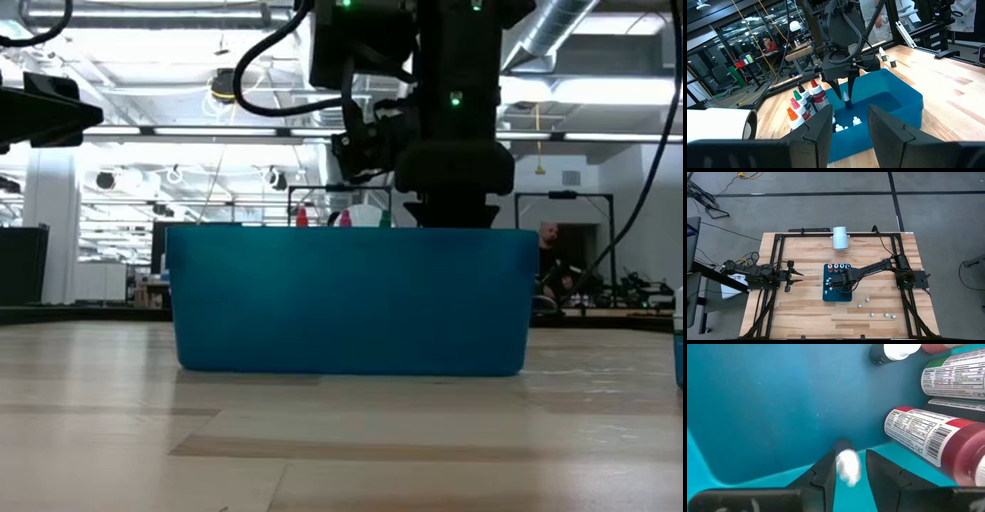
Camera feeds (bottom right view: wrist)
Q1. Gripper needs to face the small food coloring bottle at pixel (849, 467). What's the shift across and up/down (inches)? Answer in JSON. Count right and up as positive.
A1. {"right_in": -0.1, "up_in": -0.2}

